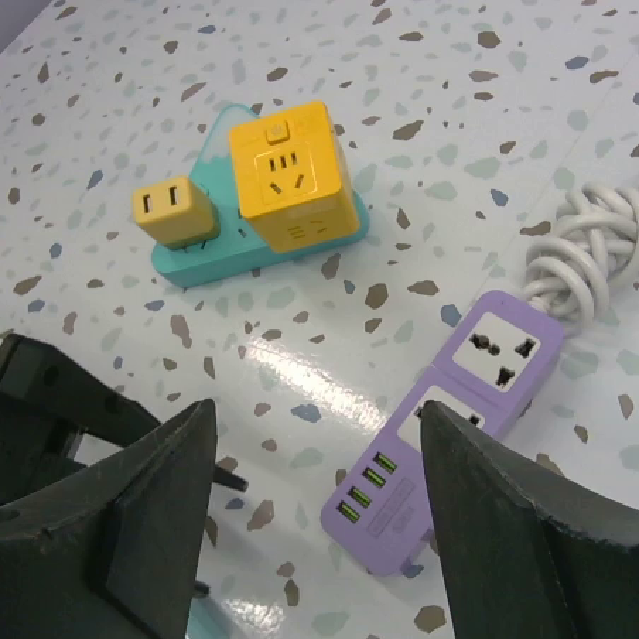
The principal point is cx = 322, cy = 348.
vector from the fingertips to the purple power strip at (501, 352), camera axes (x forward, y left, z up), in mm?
[138, -94, 15]
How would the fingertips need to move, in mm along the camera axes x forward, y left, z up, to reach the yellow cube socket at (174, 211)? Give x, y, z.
[184, 87, 100]
